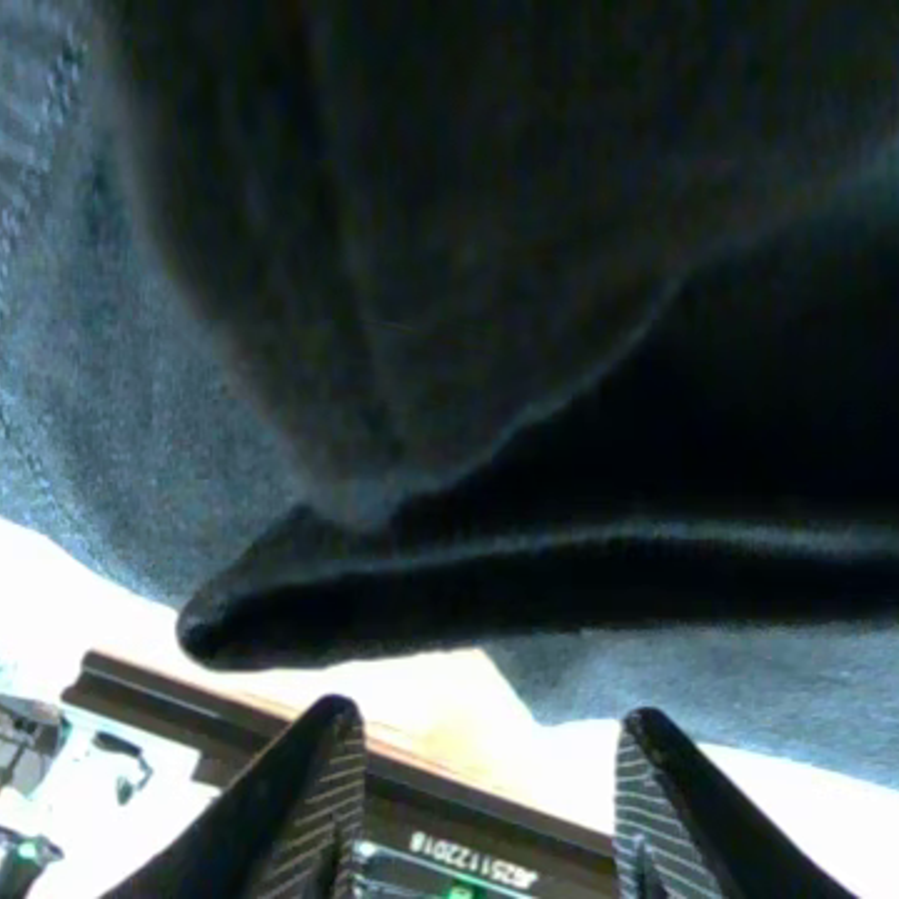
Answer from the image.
<question>What two moves in the plane at right angles to the fingers would put the TCP in line with the black cloth at <673, 348>? Use a full sentence.</question>
<answer>The lateral and vertical move bringing the gripper in line with the black cloth at <673, 348> is 1.7 cm to the right and 4.8 cm up.</answer>
